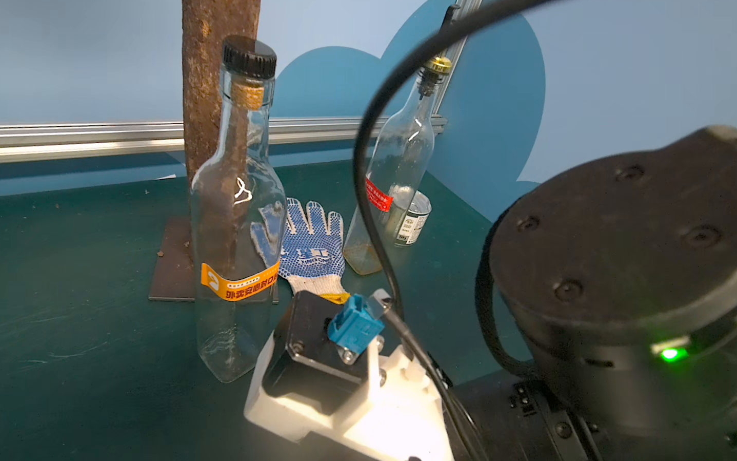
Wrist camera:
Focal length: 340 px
Question: Is it the flat brown metal plate at (174,266) or the point at (513,83) that's closer to the camera?
Answer: the flat brown metal plate at (174,266)

Question: Is it the point at (273,381) or the point at (187,3) that's closer to the camera?
Answer: the point at (273,381)

Question: Is it the point at (531,383) or the point at (613,175) that's closer to the camera?
Answer: the point at (613,175)

Question: Is it the point at (438,227) or the point at (620,243) that's closer to the camera?
Answer: the point at (620,243)

Question: distance the point at (187,3) and the point at (531,383)
I need it in inches. No need to be exact. Don't use digits.
Answer: twelve inches

